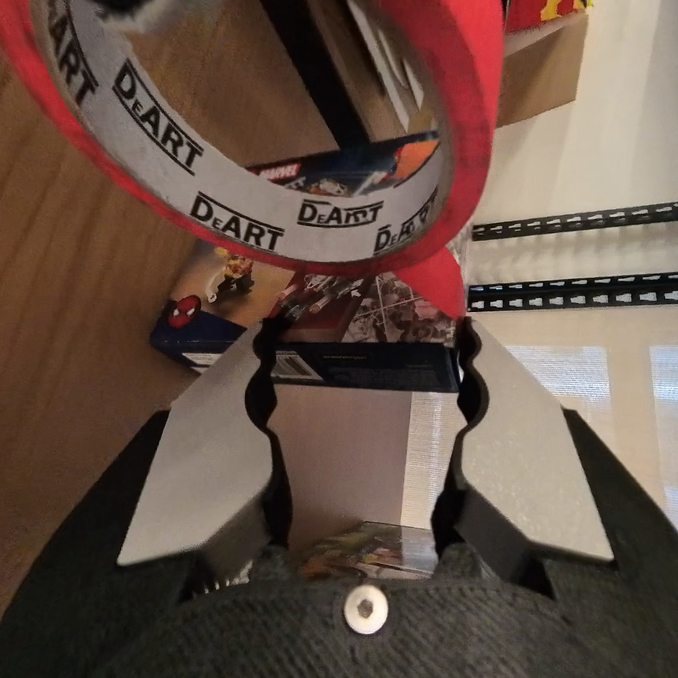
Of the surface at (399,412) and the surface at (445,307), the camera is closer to the surface at (445,307).
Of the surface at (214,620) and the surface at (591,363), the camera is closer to the surface at (214,620).
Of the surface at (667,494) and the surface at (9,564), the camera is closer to the surface at (9,564).
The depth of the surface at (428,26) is 4.9 cm.
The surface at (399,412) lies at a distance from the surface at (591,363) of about 29.2 cm.
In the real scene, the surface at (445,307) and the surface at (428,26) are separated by 8.8 cm, point to point.
